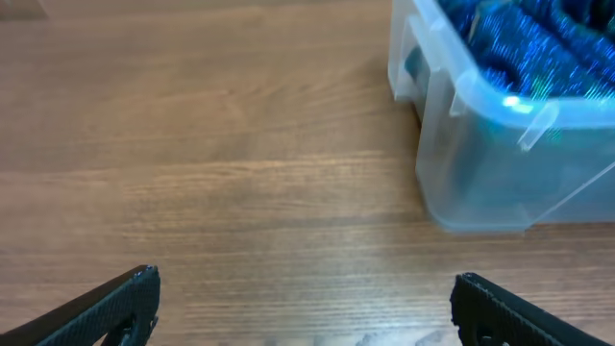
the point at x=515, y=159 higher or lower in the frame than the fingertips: higher
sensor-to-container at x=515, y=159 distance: 17.4 centimeters
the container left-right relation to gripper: right
